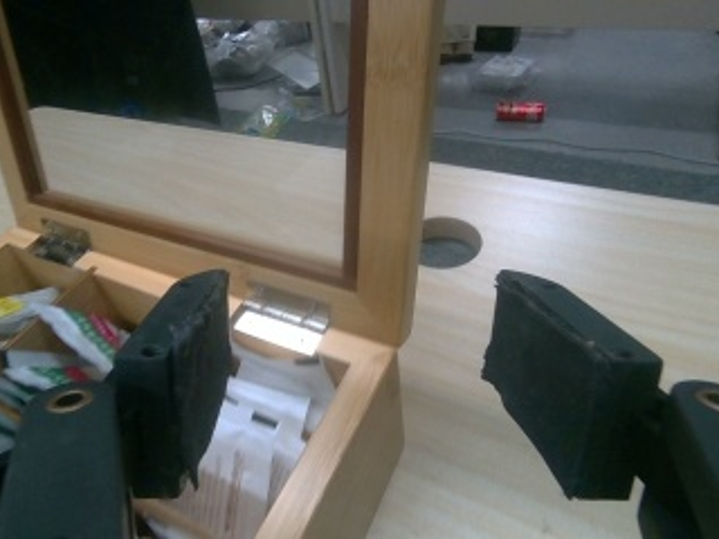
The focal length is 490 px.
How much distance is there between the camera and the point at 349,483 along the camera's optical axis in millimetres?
161

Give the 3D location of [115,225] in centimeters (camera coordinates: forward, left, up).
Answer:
(22.0, 11.5, 2.1)

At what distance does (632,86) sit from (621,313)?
176.2 centimetres

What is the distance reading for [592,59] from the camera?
1881 mm

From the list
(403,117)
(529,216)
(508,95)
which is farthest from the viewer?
(508,95)

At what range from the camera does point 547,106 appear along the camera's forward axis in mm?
1677

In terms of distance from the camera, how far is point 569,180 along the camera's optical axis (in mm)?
1387

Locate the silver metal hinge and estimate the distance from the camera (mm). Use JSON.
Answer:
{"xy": [284, 315], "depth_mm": 191}

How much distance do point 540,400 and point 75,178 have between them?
0.237 meters

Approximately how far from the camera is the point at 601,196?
339 mm

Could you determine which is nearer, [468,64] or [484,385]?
[484,385]

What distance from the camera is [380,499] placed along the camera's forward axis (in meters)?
0.210

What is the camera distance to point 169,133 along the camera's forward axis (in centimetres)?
20.1

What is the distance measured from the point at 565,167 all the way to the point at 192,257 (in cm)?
141.9

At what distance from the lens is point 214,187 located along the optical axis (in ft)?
0.654

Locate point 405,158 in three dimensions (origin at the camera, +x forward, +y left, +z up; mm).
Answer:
(147, -13, 33)

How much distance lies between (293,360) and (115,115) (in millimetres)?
137

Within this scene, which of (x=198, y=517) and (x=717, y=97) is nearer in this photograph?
(x=198, y=517)
